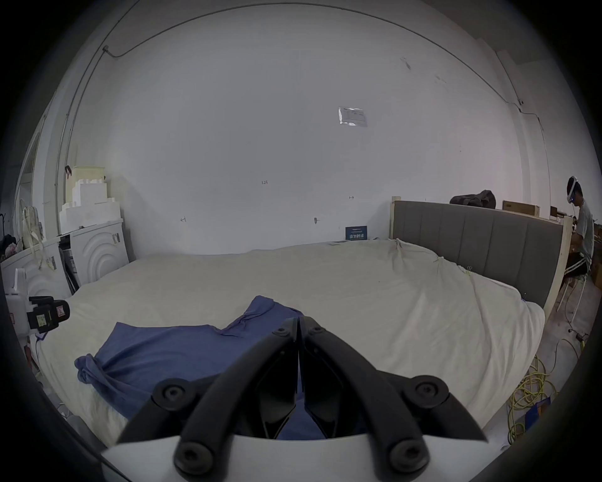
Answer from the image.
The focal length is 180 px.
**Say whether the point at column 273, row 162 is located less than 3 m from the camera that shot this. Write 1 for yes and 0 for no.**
1

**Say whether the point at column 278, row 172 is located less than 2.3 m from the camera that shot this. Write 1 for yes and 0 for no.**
1

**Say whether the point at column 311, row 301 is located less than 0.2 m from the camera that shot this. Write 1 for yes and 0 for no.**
0

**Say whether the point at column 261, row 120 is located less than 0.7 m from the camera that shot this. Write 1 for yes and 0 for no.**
0

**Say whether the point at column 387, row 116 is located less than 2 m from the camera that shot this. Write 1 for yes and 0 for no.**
1

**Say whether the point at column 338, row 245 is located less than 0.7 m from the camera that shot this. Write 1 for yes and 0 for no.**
0

